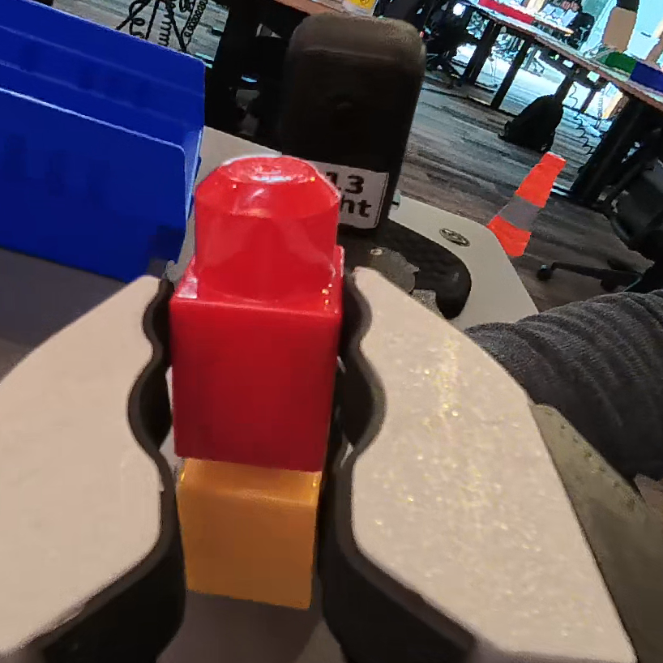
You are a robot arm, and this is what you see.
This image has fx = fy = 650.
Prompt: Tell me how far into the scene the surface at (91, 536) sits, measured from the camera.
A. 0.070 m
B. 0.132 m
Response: A. 0.070 m

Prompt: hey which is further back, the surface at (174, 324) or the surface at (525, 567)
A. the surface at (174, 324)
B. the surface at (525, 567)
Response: A. the surface at (174, 324)

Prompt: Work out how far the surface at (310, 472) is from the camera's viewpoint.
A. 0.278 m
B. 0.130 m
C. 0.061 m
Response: B. 0.130 m

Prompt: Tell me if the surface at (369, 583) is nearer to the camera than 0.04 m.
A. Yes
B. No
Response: B. No

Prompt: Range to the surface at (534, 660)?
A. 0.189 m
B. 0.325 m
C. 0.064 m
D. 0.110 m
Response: C. 0.064 m

